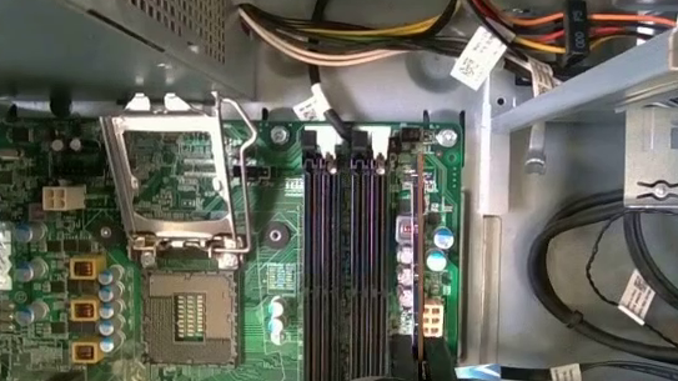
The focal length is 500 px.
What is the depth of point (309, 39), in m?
0.205
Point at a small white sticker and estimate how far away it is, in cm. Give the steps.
Pixel: (485, 50)
Endpoints: (462, 83), (494, 35)
Apparent span = √((494 - 462)² + (83 - 35)²) = 58 px
Actual span ≈ 2.1 cm
Distance from the camera = focal length × actual span / apparent span = 500 × 2.1 / 58 = 18.1 cm
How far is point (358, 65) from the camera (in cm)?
22.1
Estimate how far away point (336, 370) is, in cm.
21.4
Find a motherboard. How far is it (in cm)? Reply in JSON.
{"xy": [179, 277], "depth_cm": 21.5}
